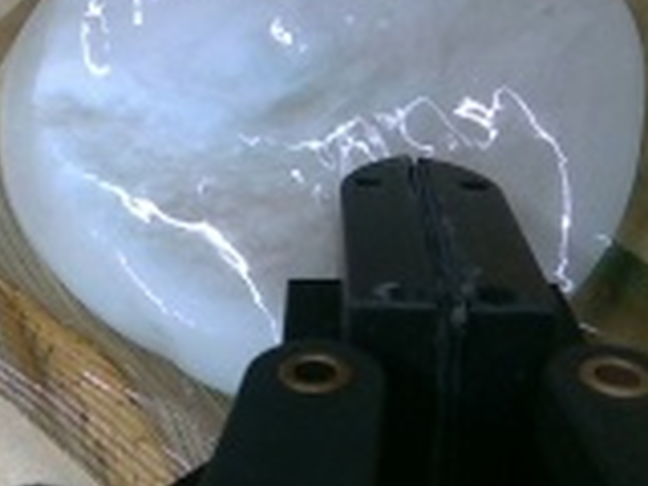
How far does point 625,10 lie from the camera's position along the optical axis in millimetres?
120

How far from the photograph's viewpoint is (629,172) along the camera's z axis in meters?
0.114

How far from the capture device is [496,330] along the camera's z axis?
0.241 ft

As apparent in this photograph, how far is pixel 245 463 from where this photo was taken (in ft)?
0.203

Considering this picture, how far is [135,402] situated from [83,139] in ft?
0.119

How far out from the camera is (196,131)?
0.386ft

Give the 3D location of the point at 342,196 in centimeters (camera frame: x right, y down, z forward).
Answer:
(0.2, -0.6, 10.9)

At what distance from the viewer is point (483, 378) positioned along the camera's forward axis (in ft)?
0.246

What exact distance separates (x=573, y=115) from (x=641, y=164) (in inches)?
0.43

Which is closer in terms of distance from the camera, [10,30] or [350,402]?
[350,402]

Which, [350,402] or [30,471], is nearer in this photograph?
[350,402]

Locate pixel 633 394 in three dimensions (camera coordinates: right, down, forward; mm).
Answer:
(24, 12, 69)

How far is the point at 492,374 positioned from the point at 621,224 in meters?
0.047

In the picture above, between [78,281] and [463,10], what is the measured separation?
0.064 metres

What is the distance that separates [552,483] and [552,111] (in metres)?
0.057

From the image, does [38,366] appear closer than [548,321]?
No

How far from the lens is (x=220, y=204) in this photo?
11.5 cm

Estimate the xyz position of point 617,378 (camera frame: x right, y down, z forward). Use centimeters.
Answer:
(2.4, 1.1, 7.3)

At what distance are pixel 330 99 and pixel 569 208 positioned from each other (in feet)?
0.112

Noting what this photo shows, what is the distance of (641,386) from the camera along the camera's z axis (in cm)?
7.0

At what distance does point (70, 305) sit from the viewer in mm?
121
